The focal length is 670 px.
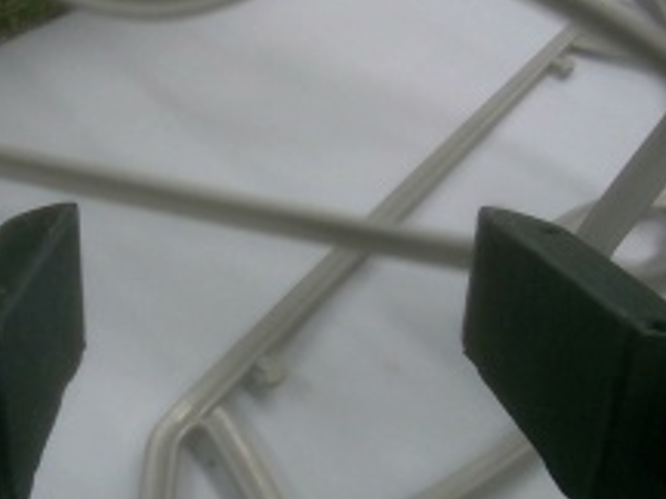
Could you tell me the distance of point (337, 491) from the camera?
0.212 metres

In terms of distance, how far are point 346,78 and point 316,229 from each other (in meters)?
0.109

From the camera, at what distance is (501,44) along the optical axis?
365 millimetres

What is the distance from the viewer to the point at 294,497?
20.9cm

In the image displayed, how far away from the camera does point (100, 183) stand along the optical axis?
270mm

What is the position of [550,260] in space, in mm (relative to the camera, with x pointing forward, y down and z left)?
(88, 1, -26)

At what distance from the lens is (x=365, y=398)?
0.760ft

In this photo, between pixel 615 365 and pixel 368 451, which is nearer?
pixel 615 365

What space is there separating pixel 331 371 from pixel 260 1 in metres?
0.235

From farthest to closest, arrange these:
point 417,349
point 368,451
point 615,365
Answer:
point 417,349
point 368,451
point 615,365

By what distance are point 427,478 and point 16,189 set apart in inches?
7.75

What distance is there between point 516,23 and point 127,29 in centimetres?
21.3

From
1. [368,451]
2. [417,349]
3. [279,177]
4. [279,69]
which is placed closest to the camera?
[368,451]

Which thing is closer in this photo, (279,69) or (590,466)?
(590,466)

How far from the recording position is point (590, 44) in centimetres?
36.6

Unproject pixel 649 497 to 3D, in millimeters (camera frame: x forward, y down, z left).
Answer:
(81, 26, -33)

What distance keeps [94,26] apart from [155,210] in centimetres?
15.1

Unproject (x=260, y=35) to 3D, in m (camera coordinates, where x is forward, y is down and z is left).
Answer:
(0.355, -0.116, 0.039)

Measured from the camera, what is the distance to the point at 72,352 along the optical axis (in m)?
0.089

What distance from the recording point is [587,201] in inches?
11.73

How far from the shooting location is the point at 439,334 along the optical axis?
250 mm

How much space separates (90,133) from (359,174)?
125 millimetres
